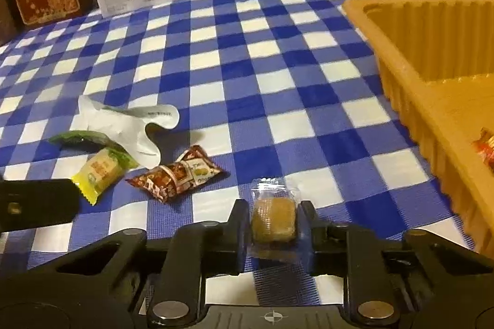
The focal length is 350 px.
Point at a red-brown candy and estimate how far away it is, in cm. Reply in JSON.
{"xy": [176, 178], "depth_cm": 19.1}
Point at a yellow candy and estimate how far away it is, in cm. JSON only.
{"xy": [99, 174], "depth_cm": 20.7}
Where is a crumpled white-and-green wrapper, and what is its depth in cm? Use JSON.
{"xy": [124, 125], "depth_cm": 21.9}
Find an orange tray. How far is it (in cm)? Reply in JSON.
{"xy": [414, 101], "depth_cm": 14.9}
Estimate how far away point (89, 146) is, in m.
0.240
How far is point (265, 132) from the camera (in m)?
0.234
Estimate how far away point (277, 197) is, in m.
0.139
